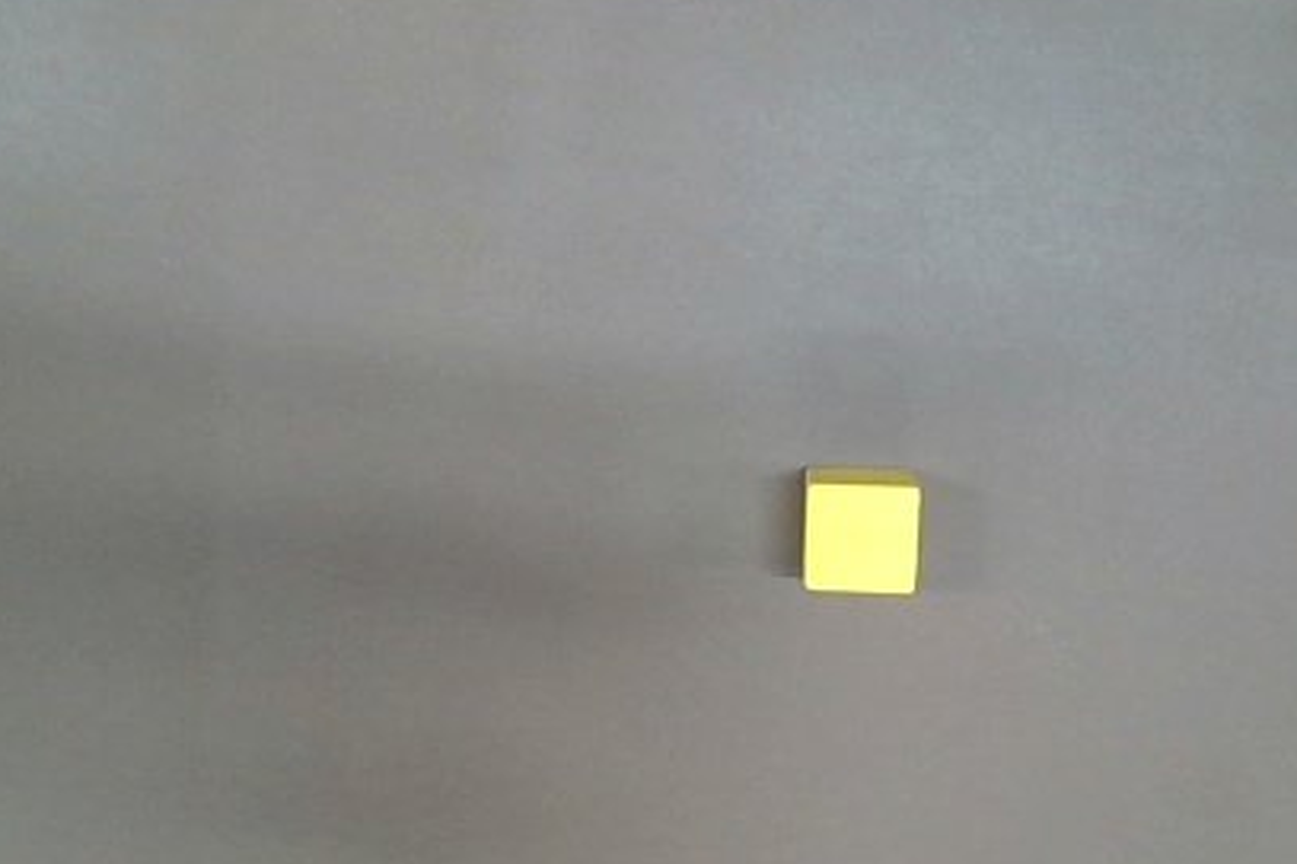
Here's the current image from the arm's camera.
the yellow block at (862, 534) measured width (cm) = 5.4
the yellow block at (862, 534) depth from viewpoint (cm) = 55.3
